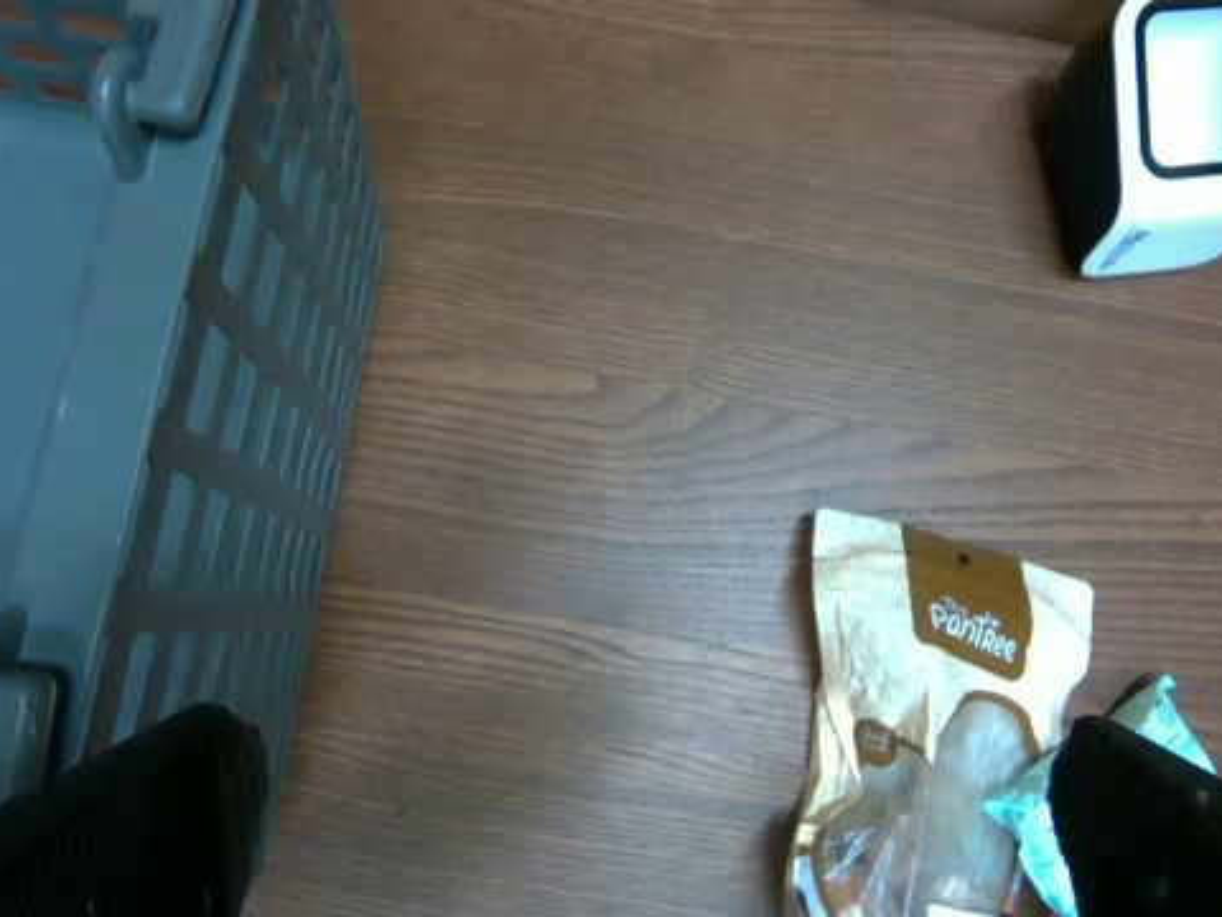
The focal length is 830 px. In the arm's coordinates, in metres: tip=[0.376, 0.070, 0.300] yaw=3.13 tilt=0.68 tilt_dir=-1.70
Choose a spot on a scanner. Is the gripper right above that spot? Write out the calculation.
Scanner: at (1182, 128)
Where the gripper would land: (581, 673)
Gap right in the image ≈ 0.282 m
Gap up in the image ≈ 0.262 m
Image right, in the arm's axes = (cos(yaw), sin(yaw)) = (cos(3.13), sin(3.13)) = (-1.000, 0.012)
Image up, in the arm's axes = (-sin(yaw), cos(yaw)) = (-0.012, -1.000)
Move = gap right · image right + gap up · image up = 0.282 · (-1.000, 0.012) + 0.262 · (-0.012, -1.000) = (-0.285, -0.259) m
New position = tip + move = (0.376, 0.070) + (-0.285, -0.259) = (0.091, -0.189) m
Length of the move = √((-0.285)² + (-0.259)²) = 0.385 m
Lined up (within 0.02 m)? 0.385 ≥ 0.02, so no
